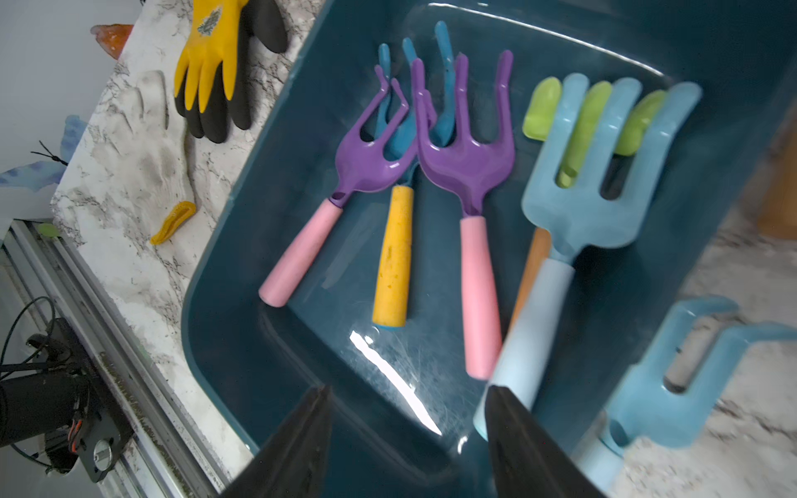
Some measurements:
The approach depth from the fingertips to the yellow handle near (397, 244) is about 0.126 metres.
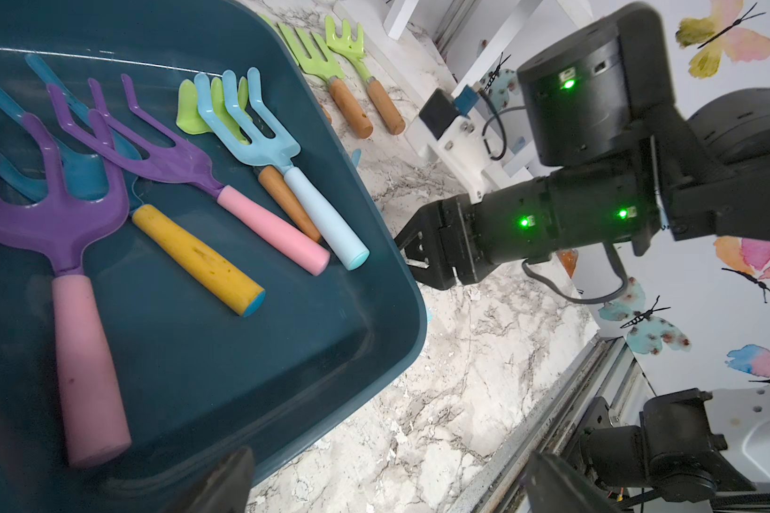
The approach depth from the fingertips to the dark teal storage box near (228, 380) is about 0.112 metres.
